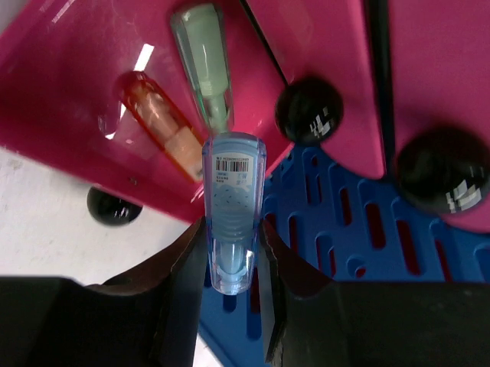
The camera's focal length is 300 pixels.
(1) To pan the camera from the light blue barcoded tube at (231,206) toward the orange tube at (157,122), which way should it not turn, right or left?
Solution: right
(2) If this photo were flipped horizontally, which side of the light blue barcoded tube at (231,206) would the orange tube at (157,122) appear on, left or right?
Solution: right
(3) Sorting by position in the frame with the lowest in the image listed first, which of the light blue barcoded tube at (231,206) or the green tube at (203,61) comes first?
Solution: the light blue barcoded tube
(4) Say the tray at (61,84) is blown rightward. Does it drift toward the middle or the edge of the image?
Solution: the middle
(5) Going from the bottom of the image toward the top, which do you get to later: the light blue barcoded tube at (231,206) or the green tube at (203,61)?
Solution: the green tube
